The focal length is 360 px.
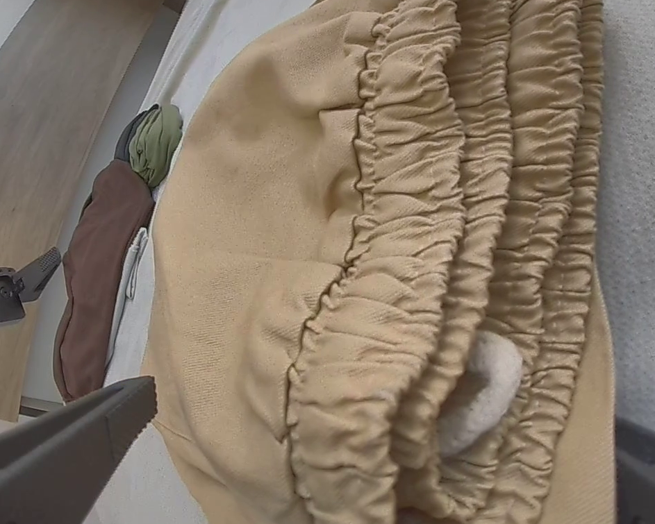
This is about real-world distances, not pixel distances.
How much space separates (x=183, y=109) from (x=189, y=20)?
53.9 cm

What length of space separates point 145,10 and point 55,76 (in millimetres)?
408

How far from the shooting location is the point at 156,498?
0.702 ft

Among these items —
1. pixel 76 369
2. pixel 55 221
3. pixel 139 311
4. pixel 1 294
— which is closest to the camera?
pixel 1 294

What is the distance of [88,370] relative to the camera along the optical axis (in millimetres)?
408

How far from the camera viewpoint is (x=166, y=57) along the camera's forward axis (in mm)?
821

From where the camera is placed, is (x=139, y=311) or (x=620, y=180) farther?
(x=139, y=311)

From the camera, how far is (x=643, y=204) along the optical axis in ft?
0.200

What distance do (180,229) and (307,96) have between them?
0.086 m

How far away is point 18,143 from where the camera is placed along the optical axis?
0.726 metres

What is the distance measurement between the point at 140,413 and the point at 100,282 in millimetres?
408

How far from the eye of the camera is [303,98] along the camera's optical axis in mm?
105

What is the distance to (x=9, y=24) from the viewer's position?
702 millimetres

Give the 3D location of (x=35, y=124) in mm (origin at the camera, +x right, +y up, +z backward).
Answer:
(-798, 343, -754)

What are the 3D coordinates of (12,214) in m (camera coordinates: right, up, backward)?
(-0.794, 0.090, -0.717)

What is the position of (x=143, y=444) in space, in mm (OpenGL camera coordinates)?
(-141, -147, -253)

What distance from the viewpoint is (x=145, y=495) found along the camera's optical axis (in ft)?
0.756

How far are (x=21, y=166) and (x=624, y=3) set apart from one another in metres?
1.117

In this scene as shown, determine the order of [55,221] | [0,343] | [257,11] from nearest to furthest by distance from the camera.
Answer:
[257,11] < [0,343] < [55,221]

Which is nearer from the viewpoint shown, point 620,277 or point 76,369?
point 620,277

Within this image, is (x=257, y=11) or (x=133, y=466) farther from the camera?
(x=257, y=11)

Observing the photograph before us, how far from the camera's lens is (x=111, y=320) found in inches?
16.03

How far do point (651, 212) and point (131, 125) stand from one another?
2.072 feet
